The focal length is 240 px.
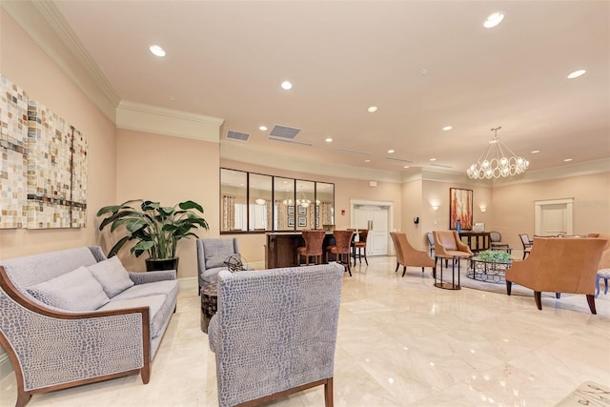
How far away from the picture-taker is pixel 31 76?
7.00ft

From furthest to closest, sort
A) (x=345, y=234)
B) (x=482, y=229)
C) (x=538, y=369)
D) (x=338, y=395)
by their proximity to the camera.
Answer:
(x=482, y=229), (x=345, y=234), (x=538, y=369), (x=338, y=395)

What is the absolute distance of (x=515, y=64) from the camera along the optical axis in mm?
2869

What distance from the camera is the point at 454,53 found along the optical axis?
271 cm

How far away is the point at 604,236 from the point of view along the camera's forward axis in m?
5.18

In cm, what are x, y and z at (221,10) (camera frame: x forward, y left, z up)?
(218, 76, 176)

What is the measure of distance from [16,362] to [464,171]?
10819 mm

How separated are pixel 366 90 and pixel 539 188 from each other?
8.91 meters

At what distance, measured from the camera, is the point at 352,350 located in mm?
2338

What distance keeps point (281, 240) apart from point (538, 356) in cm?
426

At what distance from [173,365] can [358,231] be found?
552 centimetres

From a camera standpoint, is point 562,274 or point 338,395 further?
point 562,274

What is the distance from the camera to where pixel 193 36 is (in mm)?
2520

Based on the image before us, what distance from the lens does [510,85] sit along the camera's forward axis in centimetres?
331

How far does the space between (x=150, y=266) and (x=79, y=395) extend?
2.02 meters

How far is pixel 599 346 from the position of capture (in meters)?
2.42

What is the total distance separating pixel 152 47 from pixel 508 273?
588 centimetres

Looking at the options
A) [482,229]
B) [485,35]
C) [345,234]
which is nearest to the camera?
[485,35]

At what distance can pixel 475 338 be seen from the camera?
2561 millimetres

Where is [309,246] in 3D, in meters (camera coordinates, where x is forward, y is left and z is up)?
(4.99, -0.09, -0.89)

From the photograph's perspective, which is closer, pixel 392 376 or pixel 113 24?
pixel 392 376

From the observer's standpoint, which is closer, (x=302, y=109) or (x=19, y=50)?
(x=19, y=50)

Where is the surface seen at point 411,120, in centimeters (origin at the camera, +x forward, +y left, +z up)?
(453, -200, 156)
